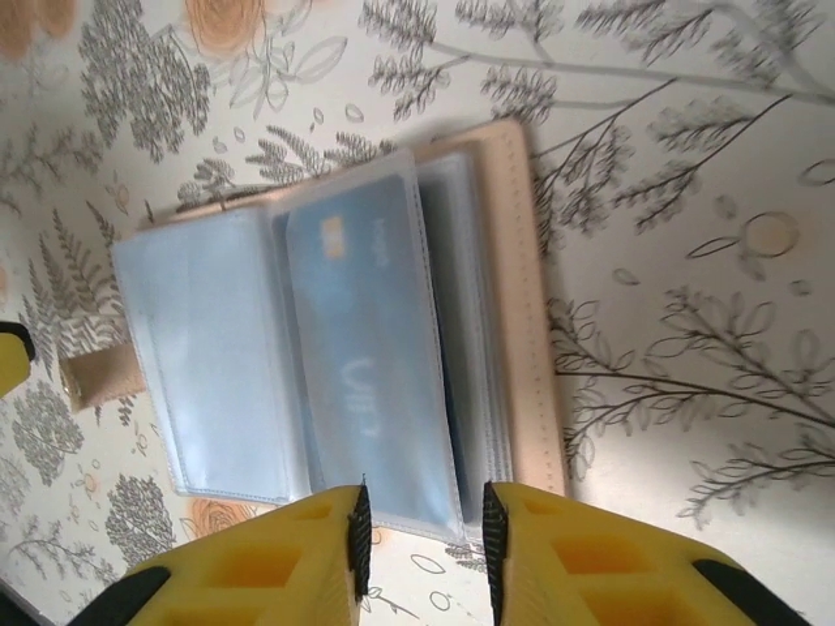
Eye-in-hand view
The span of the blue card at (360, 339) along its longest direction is 10 centimetres.
